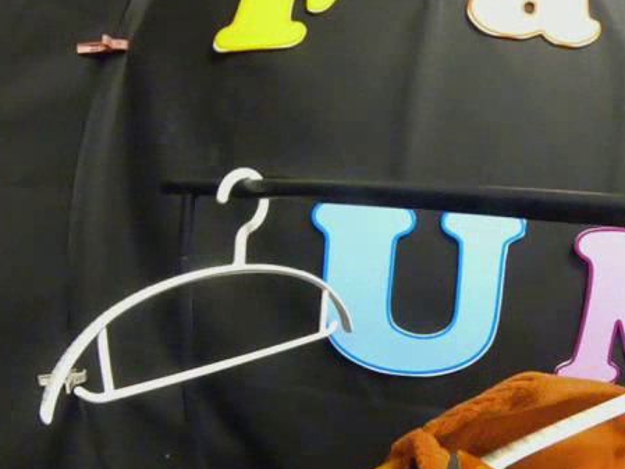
Prompt: Give me the range from the camera to the spot at 572,255. No need to be exact. Tell me briefly.
Response: The camera is 61cm from the spot at 572,255.

Prompt: Distance of the spot at 391,125 from the lens? No need to be exact. Tell me briefly.
Response: Looks like 70cm.

Prompt: How far away does the spot at 390,351 sit from the point where this was shot? No need to be exact. Tell me briefly.
Response: The depth is 70cm.

